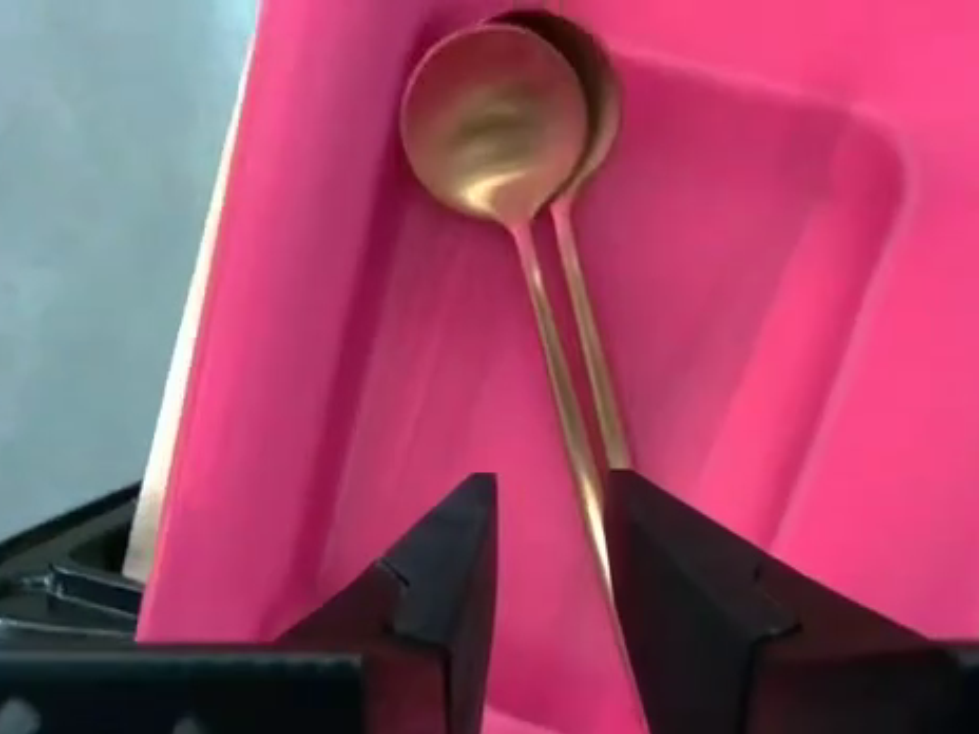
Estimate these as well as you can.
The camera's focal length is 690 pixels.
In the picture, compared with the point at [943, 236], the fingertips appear lower.
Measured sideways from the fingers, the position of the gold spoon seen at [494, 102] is 1.1 centimeters to the left.
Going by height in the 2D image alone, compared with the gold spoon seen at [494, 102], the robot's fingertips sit lower.
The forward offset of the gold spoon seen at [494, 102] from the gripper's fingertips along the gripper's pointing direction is 5.8 centimeters.
